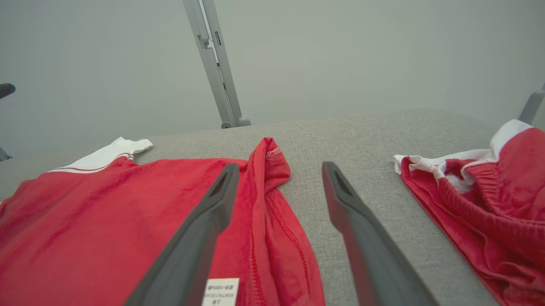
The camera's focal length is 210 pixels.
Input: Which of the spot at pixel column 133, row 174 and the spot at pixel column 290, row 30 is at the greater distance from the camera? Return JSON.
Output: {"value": "spot at pixel column 290, row 30"}
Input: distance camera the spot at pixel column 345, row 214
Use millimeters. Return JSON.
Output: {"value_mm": 78}
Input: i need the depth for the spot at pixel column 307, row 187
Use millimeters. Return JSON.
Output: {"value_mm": 223}
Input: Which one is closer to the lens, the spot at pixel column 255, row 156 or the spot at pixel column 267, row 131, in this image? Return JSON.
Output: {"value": "spot at pixel column 255, row 156"}
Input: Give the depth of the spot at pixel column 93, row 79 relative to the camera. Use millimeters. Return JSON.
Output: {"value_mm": 639}
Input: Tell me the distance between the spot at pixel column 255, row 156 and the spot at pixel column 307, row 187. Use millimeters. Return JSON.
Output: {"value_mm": 66}
